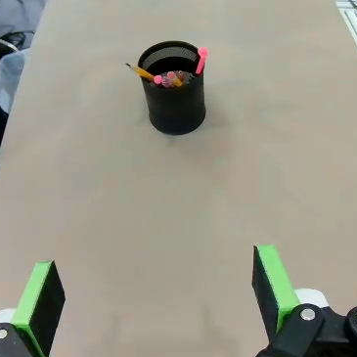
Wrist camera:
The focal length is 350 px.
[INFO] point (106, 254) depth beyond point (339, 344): 33 centimeters.
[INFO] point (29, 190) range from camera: 47 centimeters.
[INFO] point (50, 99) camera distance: 54 centimeters.
